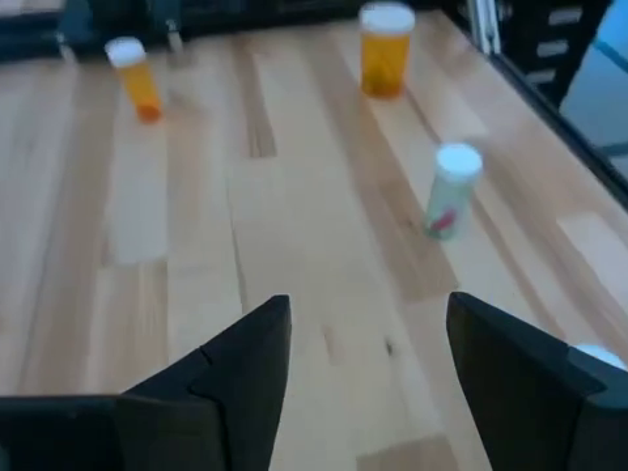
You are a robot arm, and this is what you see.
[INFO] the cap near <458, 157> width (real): 2.6 cm
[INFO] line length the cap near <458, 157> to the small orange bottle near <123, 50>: 26.7 cm
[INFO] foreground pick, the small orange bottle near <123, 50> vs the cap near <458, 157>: the cap
